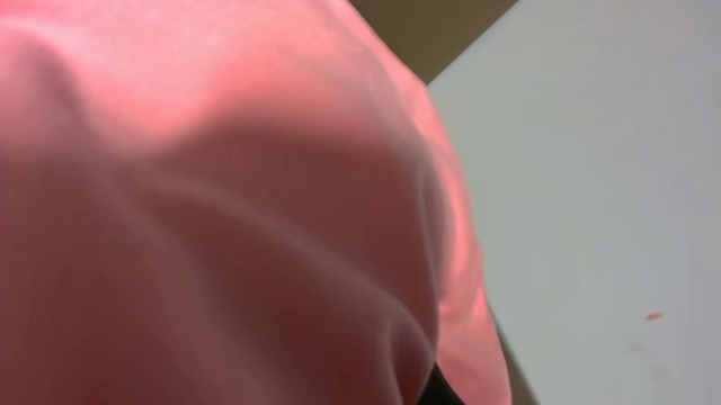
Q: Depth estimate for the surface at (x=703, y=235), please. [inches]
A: 13.2 inches
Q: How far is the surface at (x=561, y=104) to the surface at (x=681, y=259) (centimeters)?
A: 19.3 centimeters
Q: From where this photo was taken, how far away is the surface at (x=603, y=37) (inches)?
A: 14.5 inches
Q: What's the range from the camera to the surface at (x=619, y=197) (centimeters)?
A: 37.7 centimeters
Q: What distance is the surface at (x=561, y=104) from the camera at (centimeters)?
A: 40.3 centimeters
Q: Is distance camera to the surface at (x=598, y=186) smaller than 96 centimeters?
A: yes
